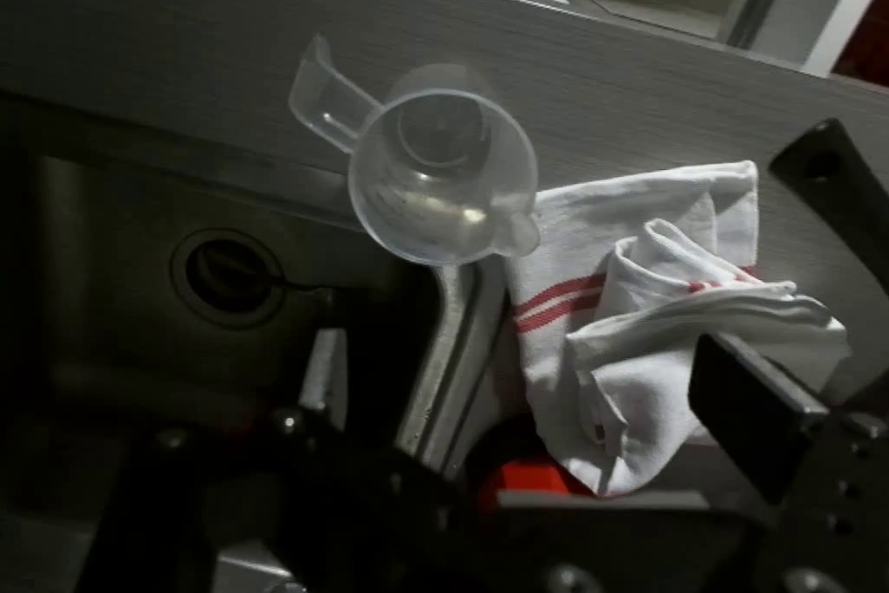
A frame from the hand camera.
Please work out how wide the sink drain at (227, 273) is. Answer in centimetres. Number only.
11.5

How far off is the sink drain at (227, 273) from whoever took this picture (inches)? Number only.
25.0

